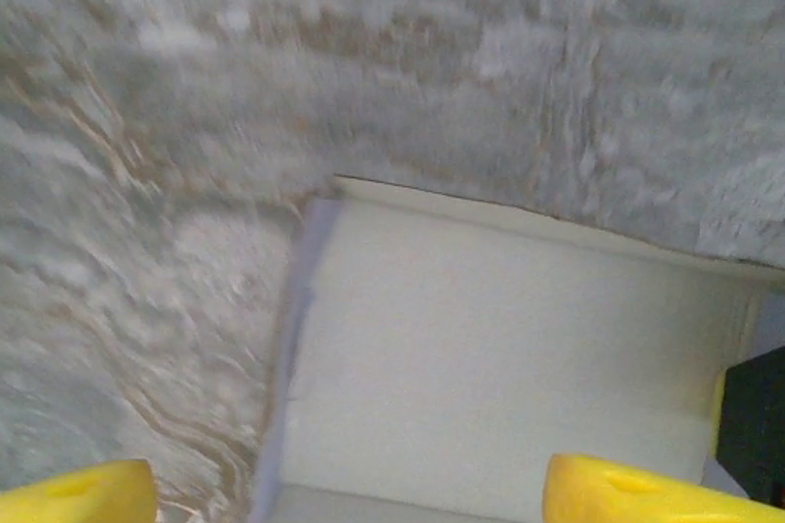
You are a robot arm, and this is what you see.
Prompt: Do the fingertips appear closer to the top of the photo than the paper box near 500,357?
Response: Nope

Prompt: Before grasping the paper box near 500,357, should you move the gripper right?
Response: Yep

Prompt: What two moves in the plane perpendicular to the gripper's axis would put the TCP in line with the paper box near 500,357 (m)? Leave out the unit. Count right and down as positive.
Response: (0.074, 0.090)

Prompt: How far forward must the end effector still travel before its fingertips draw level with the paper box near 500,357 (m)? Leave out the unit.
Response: 0.170

